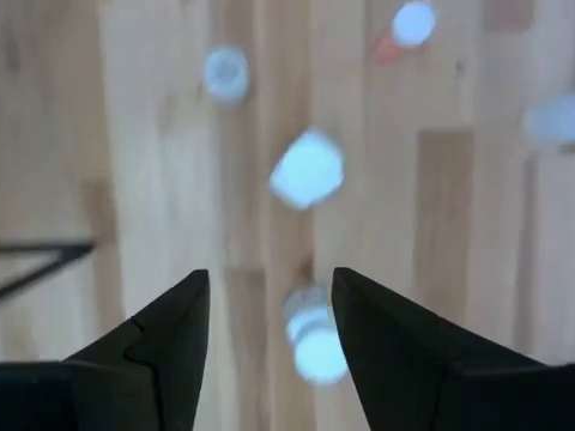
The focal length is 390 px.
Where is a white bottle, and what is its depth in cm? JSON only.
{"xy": [573, 119], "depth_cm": 26.9}
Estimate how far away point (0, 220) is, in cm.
35.6
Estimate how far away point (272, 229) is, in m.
0.343
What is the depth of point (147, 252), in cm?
35.3
